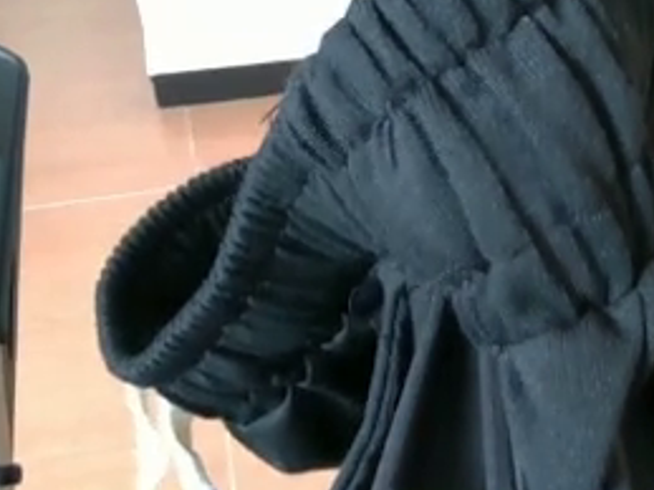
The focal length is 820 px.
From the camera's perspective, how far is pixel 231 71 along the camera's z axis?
1949mm

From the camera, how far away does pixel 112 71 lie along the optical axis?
2064 millimetres

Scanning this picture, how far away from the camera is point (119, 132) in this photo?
6.295 ft

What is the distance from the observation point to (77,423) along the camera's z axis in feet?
4.676

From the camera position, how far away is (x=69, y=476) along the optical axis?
4.468 ft

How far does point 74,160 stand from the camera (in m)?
1.857

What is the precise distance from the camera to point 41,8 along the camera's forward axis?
222.7cm

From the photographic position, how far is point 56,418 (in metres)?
1.433

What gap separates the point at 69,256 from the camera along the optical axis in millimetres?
1670
